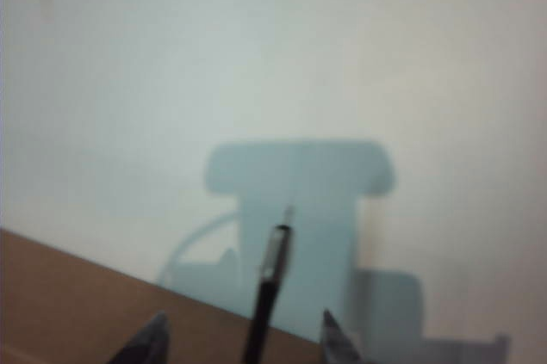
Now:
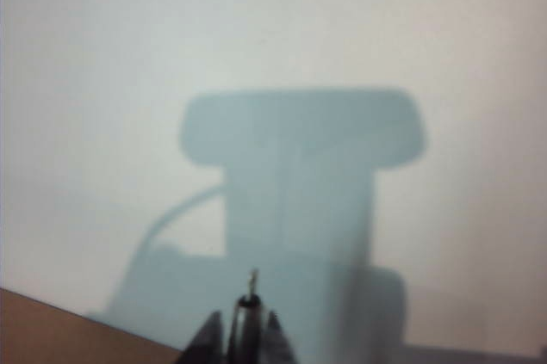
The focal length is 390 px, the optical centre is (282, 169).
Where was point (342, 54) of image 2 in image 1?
[361, 58]
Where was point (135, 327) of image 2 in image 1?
[169, 283]
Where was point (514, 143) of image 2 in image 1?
[492, 132]
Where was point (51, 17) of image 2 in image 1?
[128, 18]
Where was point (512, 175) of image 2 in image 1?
[490, 157]
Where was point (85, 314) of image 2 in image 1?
[125, 271]
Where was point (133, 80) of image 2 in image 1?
[191, 71]
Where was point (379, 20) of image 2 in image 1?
[391, 33]
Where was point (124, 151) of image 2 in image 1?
[177, 129]
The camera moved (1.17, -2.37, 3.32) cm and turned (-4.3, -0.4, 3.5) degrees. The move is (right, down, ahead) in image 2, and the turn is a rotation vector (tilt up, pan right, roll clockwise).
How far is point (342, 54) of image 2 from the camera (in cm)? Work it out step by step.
Match in image 1: (361, 58)
Lens distortion: small
Without the rotation = (361, 58) rotated by (4.3, 0.4, -3.5) degrees = (358, 21)
Disparity in y = 21 - 54 = -33 px
Pixels from centre = 21 - 169 = -148 px
Depth = (focal length * move down - pixels from centre * move ahead) / disparity = (390 * (-2.37) - (-148) * 3.32) / (-33) = (-924.3 - (-491.36)) / (-33) = -432.94 / (-33) = 13.1 cm
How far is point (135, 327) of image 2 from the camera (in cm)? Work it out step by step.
Match in image 1: (169, 283)
Lens distortion: small
Without the rotation = (169, 283) rotated by (4.3, 0.4, -3.5) degrees = (180, 258)
Disparity in y = 258 - 327 = -69 px
Pixels from centre = 258 - 169 = 89 px
Depth = (focal length * move down - pixels from centre * move ahead) / disparity = (390 * (-2.37) - 89 * 3.32) / (-69) = (-924.3 - 295.48) / (-69) = -1219.78 / (-69) = 17.7 cm
